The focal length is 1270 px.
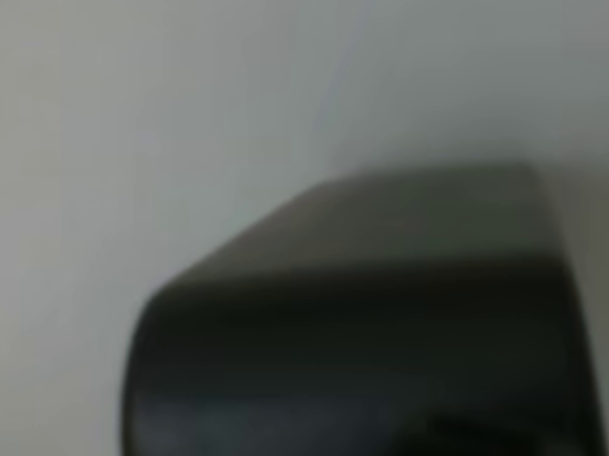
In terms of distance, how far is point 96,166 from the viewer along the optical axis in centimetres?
19.2

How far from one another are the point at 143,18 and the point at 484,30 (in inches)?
1.94

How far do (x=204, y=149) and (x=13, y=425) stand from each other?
5.1cm

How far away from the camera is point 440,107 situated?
185 millimetres

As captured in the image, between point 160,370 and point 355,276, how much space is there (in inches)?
0.61

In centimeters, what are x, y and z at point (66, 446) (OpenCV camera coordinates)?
(-3.6, 3.3, 19.8)

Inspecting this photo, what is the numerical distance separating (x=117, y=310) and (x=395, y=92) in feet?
0.17

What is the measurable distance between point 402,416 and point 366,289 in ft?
0.03

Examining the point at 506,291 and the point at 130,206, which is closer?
the point at 506,291

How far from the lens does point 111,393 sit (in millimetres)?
196

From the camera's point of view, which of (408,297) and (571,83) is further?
(571,83)

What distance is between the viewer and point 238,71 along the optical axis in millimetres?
188

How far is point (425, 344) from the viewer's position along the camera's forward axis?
89 millimetres

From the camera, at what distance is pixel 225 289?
9.6cm

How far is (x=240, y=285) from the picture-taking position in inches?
3.80

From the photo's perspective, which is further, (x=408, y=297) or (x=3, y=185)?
(x=3, y=185)

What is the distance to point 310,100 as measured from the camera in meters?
0.19

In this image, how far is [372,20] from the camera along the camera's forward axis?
185mm

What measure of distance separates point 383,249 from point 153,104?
0.308ft

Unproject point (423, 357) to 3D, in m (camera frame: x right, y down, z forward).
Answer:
(0.008, 0.009, 0.089)

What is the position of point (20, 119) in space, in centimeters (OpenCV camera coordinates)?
(-4.1, -1.6, 19.3)
